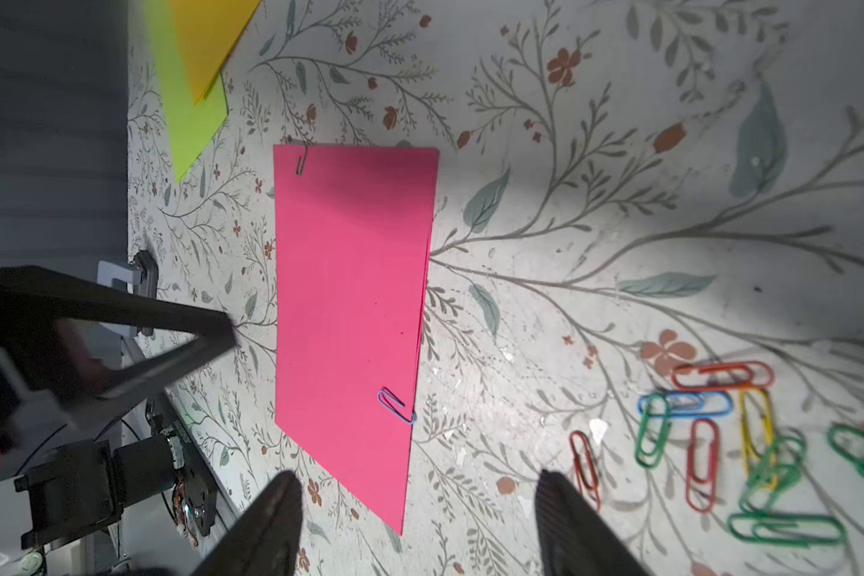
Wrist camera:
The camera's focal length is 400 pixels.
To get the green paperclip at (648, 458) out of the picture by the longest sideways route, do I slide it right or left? Left.
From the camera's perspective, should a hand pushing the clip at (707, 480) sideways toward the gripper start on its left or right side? Right.
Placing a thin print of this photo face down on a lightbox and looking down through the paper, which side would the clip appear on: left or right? Left.
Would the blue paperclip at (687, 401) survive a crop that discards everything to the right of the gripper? No.
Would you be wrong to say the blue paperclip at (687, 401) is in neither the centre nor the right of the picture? Yes.
